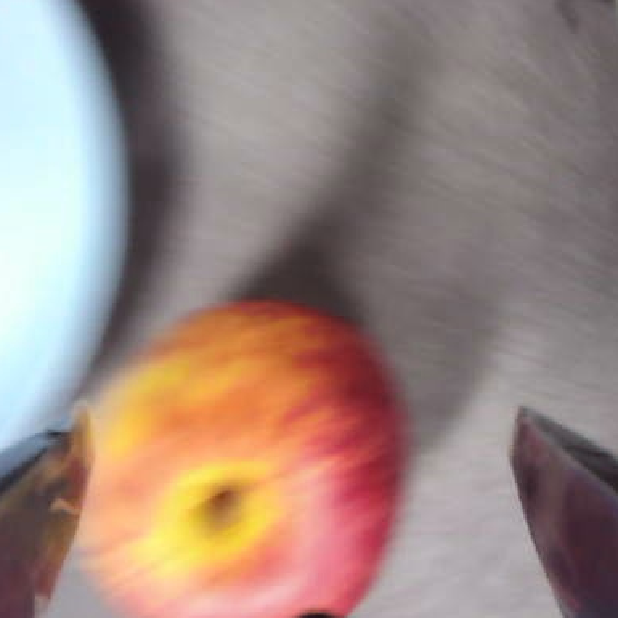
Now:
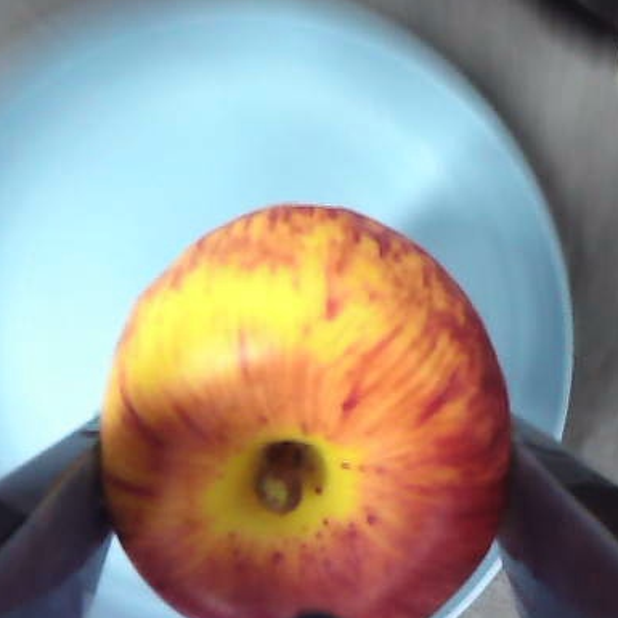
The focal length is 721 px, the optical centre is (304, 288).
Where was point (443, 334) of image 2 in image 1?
moved
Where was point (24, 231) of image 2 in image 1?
out of view
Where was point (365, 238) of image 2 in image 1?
moved
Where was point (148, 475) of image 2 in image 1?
moved
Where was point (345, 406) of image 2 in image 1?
moved
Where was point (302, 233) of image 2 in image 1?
moved
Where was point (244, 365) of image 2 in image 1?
moved
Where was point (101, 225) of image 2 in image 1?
out of view
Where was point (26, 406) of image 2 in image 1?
out of view
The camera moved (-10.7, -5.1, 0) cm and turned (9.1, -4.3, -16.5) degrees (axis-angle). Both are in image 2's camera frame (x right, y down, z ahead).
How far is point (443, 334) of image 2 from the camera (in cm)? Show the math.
Match in image 1: it moved, so can't triangulate
Estimated depth ≈ 9.8 cm
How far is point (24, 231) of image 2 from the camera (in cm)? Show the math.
Match in image 1: out of view, so can't triangulate
Estimated depth ≈ 23.3 cm
